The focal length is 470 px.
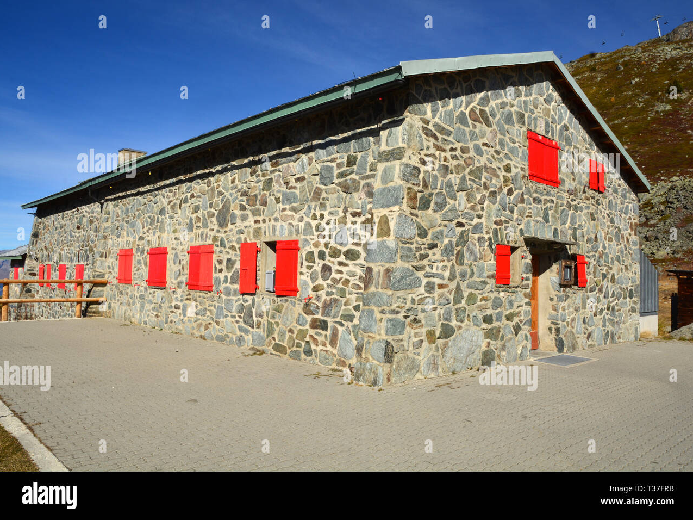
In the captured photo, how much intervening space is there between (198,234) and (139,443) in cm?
712

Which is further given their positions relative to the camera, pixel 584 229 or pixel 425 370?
pixel 584 229

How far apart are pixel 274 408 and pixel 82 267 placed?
13.6m

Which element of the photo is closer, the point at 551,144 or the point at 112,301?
the point at 551,144

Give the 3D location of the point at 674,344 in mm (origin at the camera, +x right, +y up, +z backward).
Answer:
(8788, -2250, -12458)

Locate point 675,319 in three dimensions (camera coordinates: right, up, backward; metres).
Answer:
(12.76, -2.28, -17.99)

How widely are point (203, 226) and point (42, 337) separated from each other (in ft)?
13.9

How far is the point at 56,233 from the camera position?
60.6ft

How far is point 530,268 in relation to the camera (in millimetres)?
9169

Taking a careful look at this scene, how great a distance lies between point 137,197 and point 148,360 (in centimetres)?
677

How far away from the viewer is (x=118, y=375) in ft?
22.9

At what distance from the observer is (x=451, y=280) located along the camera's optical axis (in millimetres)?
7350

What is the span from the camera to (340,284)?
737 centimetres

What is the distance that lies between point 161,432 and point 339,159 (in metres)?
4.75

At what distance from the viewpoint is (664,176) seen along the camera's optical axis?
112ft

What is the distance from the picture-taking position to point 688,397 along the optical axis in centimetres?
645

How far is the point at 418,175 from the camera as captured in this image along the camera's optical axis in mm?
6774

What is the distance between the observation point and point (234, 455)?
3.96m

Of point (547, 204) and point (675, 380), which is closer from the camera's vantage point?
point (675, 380)

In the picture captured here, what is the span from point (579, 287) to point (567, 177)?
2.48m

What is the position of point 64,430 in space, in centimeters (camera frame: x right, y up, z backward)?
(-272, -164, -450)
